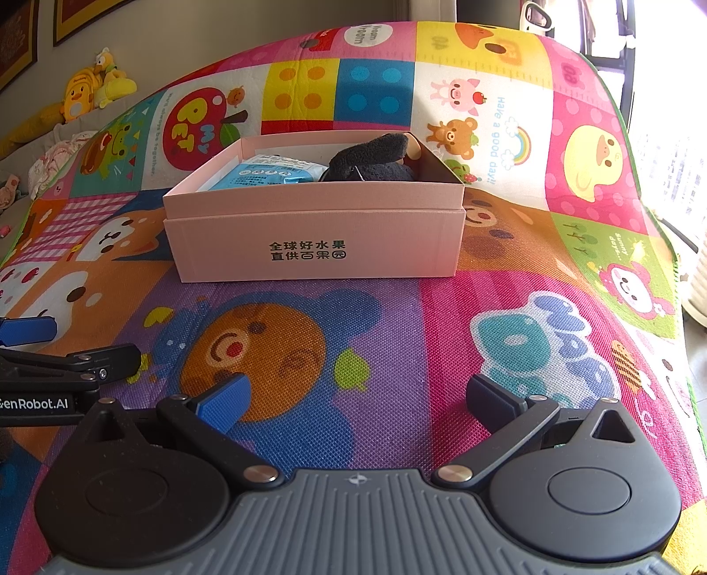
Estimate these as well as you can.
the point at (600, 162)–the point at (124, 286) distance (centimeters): 60.8
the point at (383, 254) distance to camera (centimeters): 21.2
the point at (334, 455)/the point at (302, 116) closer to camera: point at (334, 455)
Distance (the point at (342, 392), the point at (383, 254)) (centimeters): 9.6
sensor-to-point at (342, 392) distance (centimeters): 15.4
